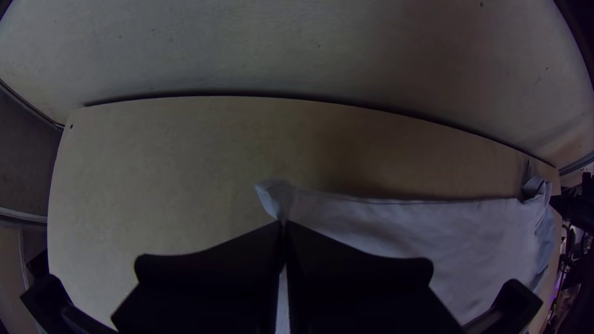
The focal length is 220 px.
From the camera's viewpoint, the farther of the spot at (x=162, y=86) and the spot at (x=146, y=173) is the spot at (x=162, y=86).
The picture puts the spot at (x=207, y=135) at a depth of 17.9 cm.
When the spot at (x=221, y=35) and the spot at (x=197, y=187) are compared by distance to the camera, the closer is the spot at (x=221, y=35).
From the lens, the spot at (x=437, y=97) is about 17.6 cm away.
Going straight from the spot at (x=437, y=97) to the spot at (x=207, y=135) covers 23.7 cm.
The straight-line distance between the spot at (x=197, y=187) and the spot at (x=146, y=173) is 5.4 cm.
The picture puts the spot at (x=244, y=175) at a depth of 17.2 cm.
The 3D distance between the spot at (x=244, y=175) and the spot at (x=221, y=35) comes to 11.6 cm.
